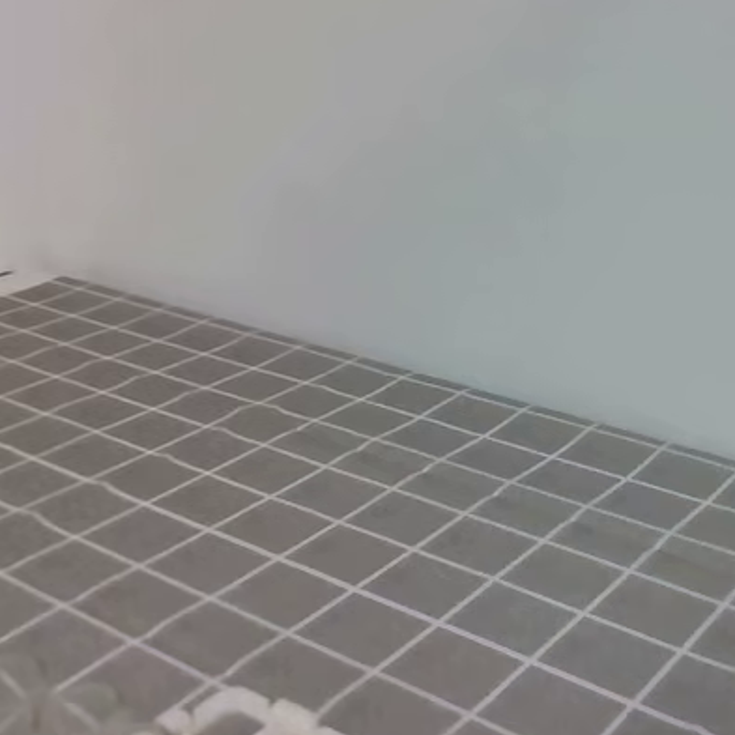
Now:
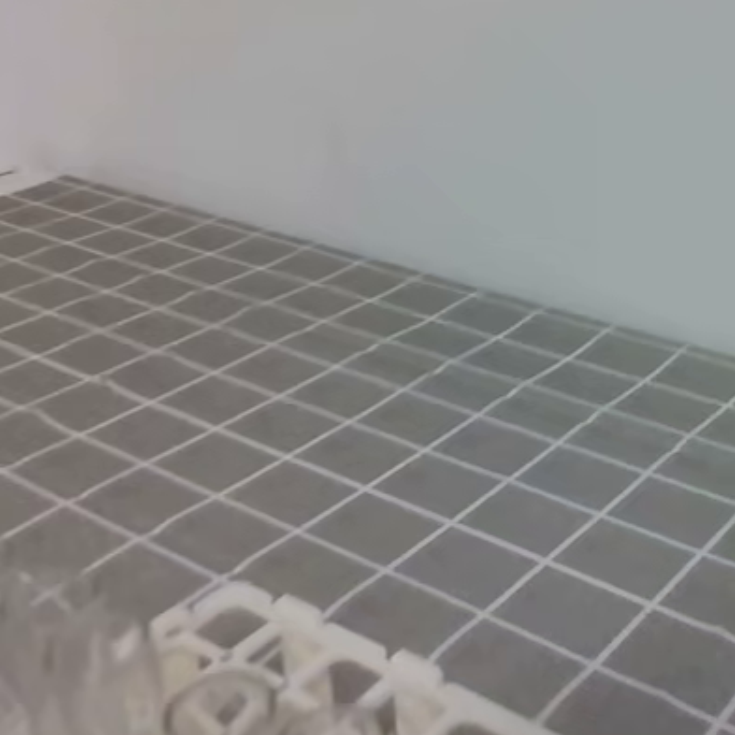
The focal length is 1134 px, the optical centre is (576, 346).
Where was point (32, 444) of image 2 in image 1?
[29, 546]
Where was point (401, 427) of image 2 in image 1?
[389, 526]
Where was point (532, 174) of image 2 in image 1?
[517, 278]
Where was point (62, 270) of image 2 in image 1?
[59, 371]
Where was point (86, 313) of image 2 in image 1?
[83, 414]
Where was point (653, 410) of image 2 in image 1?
[635, 508]
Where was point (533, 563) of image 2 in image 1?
[519, 663]
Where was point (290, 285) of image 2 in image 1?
[283, 385]
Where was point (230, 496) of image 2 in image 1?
[223, 598]
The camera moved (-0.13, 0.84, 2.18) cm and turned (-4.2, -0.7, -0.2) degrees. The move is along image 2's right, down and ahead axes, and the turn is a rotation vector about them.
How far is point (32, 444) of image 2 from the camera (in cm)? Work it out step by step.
Same point in image 1: (29, 546)
Lens distortion: small
Without the rotation = (29, 546) rotated by (4.2, 0.7, 0.2) degrees = (51, 458)
Disparity in x = 51 - 32 = 19 px
Pixels from centre = 51 - 576 = -525 px
Depth = (focal length * move right - pixels from centre * move ahead) / disparity = (1134 * (-0.13) - (-525) * 2.18) / 19 = (-147.42 - (-1144.5)) / 19 = 997.08 / 19 = 52.5 cm
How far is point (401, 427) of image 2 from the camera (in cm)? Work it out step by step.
Same point in image 1: (389, 526)
Lens distortion: small
Without the rotation = (389, 526) rotated by (4.2, 0.7, 0.2) degrees = (404, 441)
Disparity in y = 441 - 427 = 14 px
Pixels from centre = 441 - 346 = 95 px
Depth = (focal length * move down - pixels from centre * move ahead) / disparity = (1134 * 0.84 - 95 * 2.18) / 14 = (952.56 - 207.1) / 14 = 745.46 / 14 = 53.2 cm
